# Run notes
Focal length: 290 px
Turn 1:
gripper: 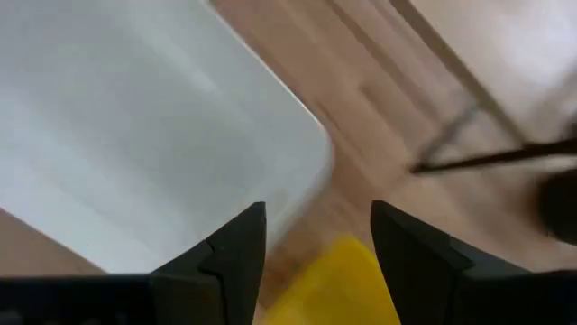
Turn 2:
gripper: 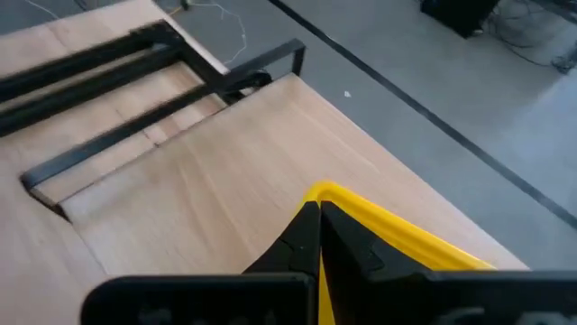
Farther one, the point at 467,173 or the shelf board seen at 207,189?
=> The point at 467,173.
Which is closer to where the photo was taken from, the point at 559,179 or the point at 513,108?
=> The point at 559,179.
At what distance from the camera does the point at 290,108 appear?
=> 232 mm.
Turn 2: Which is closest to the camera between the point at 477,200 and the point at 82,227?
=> The point at 82,227.
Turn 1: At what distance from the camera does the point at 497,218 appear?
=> 331 mm.
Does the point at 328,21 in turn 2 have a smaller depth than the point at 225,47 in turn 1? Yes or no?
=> No.
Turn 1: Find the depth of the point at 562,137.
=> 355 mm.
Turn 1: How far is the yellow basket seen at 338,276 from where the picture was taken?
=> 290 mm.
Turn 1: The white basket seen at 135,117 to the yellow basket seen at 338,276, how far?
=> 248 mm.
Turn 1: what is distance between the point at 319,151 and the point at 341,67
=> 97 mm.
